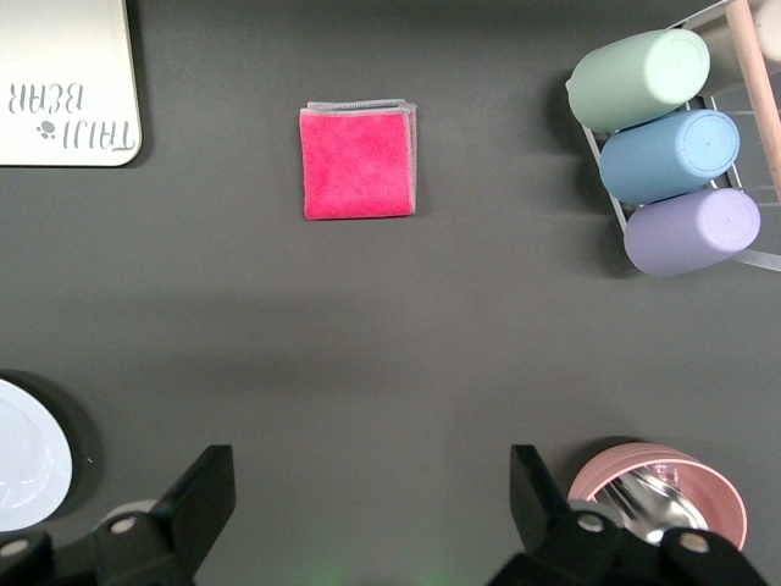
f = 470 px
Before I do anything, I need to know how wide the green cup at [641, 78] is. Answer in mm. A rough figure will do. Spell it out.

sixty-eight millimetres

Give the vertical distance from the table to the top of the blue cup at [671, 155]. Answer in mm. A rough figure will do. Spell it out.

one hundred fifty-six millimetres

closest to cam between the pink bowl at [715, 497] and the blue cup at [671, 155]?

the blue cup

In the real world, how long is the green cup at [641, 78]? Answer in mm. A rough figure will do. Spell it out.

one hundred eighteen millimetres

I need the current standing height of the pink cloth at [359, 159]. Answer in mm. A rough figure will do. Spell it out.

nineteen millimetres

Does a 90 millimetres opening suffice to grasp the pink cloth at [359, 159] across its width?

no

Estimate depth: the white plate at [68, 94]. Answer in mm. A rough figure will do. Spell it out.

five hundred six millimetres

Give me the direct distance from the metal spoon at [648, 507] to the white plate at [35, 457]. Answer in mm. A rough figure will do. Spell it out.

seven hundred sixty-four millimetres

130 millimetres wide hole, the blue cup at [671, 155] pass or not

yes

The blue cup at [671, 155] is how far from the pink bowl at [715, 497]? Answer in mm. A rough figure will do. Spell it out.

four hundred ten millimetres

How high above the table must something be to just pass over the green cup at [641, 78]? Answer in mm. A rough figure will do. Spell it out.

one hundred fifty-nine millimetres

